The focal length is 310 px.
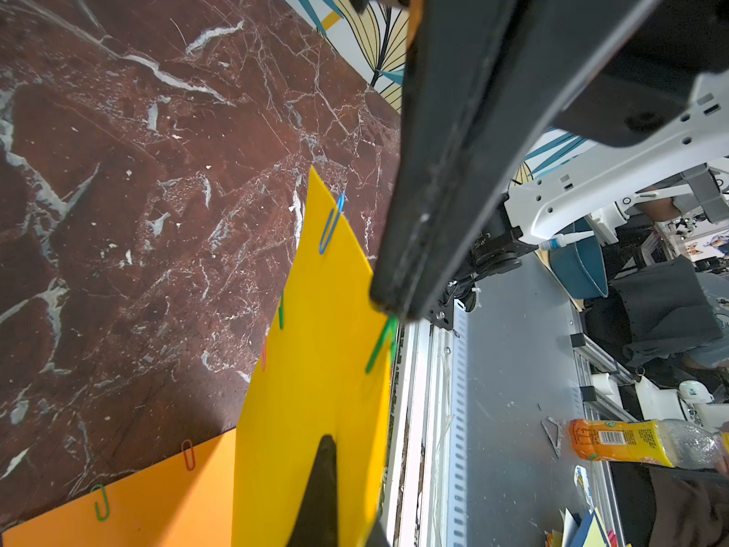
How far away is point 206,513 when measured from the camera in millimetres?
223

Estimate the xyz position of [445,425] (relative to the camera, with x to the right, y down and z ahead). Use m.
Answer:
(0.105, 0.188, 0.421)

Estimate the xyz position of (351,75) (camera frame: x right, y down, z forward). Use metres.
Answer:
(-0.027, -0.338, 0.557)

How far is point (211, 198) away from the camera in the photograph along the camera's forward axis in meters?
0.306

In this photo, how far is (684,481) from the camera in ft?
2.538

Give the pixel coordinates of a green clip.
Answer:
(378, 345)

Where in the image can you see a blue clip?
(331, 223)

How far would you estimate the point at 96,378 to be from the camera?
0.673 ft

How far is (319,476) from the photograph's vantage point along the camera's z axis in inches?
2.93

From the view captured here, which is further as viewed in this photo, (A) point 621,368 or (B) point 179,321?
(A) point 621,368

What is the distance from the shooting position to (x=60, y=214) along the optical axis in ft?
0.717

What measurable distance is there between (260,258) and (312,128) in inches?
8.76

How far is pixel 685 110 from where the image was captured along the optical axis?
8.8 centimetres

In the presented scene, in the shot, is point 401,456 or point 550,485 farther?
point 550,485

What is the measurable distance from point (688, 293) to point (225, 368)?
104.12 inches

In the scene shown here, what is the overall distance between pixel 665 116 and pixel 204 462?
1.014 ft

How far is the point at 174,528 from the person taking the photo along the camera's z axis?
0.208m

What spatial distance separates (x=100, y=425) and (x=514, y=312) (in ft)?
2.160
